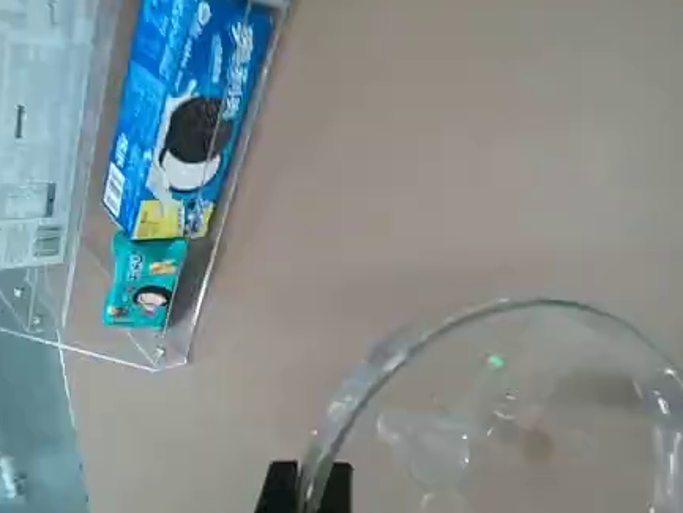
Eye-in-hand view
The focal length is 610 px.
[request] distance the point at (287, 18) and the point at (374, 400)
Report lengths in centimeters.
[reply] 32.4 cm.
[request] camera to the point at (92, 423) distance pls
Report lengths in centimeters.
[reply] 66.7 cm.
[request] I'd like the distance from the camera to the point at (126, 38). Report lengths in centimeters.
[reply] 42.4 cm.
[request] the point at (306, 466) further from lens than the point at (287, 18)
Yes or no?
[reply] No.
[request] I'd like the distance from the camera to the point at (374, 400). Report lengths in centimeters.
[reply] 16.7 cm.
[request] What is the distance between the camera and the point at (221, 362)? Report lengths in centimeters.
[reply] 50.6 cm.
[request] distance camera the point at (395, 217)
Report lengths in centimeters.
[reply] 37.4 cm.
